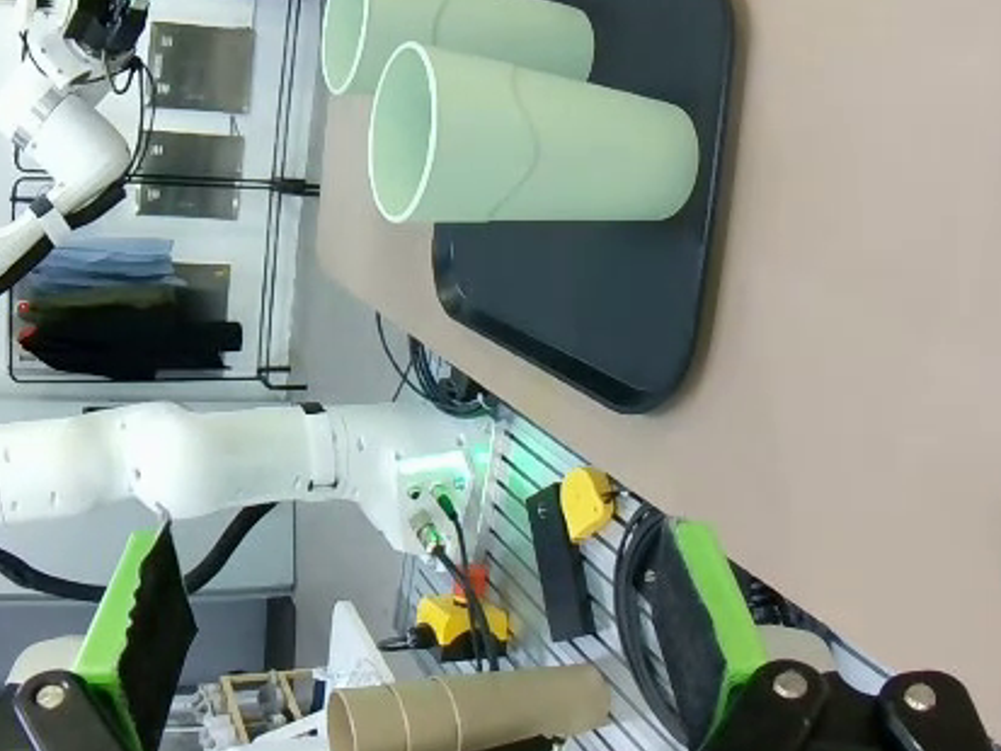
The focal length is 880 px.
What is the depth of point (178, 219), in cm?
421.6
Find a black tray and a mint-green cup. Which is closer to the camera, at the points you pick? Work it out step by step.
Black tray: at (595, 301), depth ~ 53.6 cm
Mint-green cup: at (481, 139), depth ~ 38.6 cm
Comparison: 38.6 < 53.6
Closer to the camera: mint-green cup
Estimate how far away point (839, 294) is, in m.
0.356
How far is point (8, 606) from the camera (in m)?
4.345
